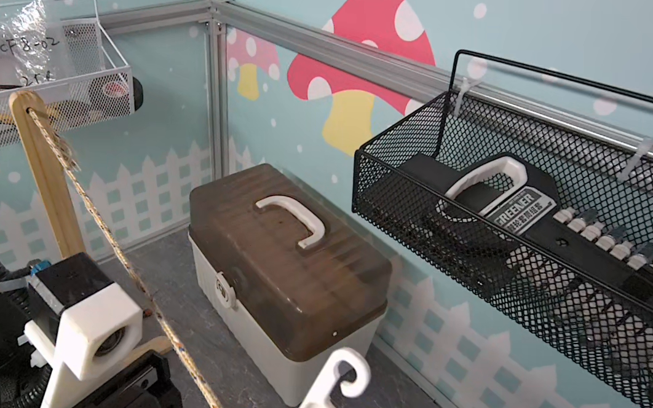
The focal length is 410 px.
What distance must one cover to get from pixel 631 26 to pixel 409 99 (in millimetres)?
231

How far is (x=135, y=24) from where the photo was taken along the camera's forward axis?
72.3cm

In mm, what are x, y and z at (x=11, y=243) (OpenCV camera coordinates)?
(-626, 69, 711)

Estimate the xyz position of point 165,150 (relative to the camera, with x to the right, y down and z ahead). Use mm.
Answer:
(-366, -114, 895)

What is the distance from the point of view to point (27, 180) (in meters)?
0.69

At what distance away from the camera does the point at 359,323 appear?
0.59m

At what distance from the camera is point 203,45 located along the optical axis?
85.6 centimetres

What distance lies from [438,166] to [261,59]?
0.45 metres

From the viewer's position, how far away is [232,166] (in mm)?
996

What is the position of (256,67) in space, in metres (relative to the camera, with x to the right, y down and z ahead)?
(-0.145, -0.247, 0.829)

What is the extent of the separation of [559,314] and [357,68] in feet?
1.24

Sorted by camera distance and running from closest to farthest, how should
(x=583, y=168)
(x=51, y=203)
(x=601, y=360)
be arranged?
(x=601, y=360) < (x=51, y=203) < (x=583, y=168)

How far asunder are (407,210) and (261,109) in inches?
20.09

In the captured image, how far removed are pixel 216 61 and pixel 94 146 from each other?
0.30m

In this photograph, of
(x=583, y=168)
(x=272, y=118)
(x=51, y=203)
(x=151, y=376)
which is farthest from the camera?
(x=272, y=118)

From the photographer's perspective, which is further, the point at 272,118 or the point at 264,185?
the point at 272,118

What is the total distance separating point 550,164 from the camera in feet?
1.57

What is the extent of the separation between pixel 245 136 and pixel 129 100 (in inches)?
12.21

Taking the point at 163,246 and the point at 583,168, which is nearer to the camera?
the point at 583,168

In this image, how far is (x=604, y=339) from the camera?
0.35 m

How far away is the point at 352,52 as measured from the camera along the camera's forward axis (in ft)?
2.00

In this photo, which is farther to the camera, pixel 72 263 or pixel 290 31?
pixel 290 31

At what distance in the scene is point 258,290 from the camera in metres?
0.56
